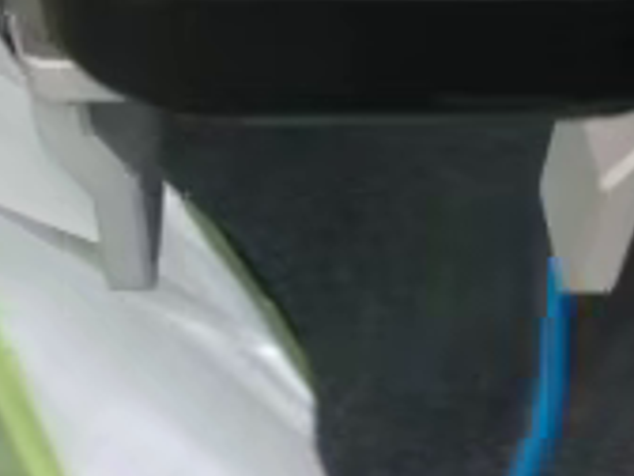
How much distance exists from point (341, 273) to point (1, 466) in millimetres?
492

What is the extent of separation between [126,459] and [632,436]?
0.308 m

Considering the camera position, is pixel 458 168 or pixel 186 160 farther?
pixel 186 160

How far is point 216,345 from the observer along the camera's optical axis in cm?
79.4

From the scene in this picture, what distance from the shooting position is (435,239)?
2.768ft

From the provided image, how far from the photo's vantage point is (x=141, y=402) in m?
0.593

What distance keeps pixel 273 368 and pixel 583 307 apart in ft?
0.786

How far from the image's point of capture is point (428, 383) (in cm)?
75.5

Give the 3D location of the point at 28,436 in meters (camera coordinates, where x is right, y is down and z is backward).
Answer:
(-0.120, 0.083, -0.477)

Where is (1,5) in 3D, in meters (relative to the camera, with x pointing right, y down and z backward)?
(-0.268, -0.198, -0.961)

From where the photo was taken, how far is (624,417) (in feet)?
2.239

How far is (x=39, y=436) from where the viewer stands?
48.5cm

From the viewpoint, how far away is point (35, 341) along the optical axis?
54.3 cm

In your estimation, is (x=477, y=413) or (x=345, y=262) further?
(x=345, y=262)

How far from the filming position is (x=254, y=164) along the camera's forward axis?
0.971 meters

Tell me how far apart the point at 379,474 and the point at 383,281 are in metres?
0.173

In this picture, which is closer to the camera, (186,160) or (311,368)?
(311,368)

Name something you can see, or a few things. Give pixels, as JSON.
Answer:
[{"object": "blue cable", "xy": [533, 451]}]
